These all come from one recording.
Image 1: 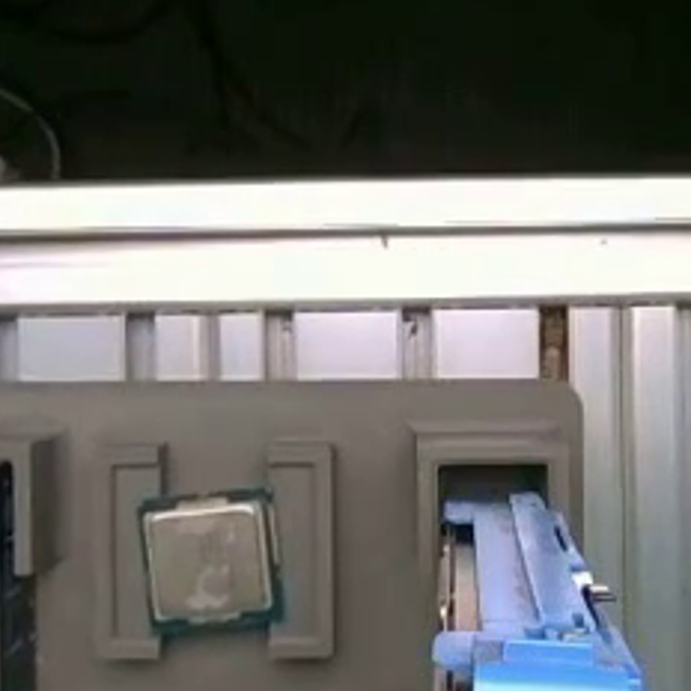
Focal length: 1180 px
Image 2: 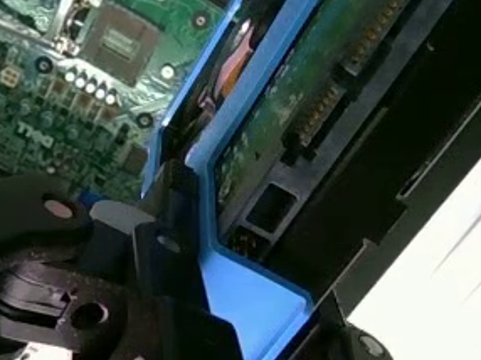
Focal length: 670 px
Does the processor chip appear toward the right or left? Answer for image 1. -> Left.
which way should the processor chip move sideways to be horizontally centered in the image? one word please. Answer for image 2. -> Right.
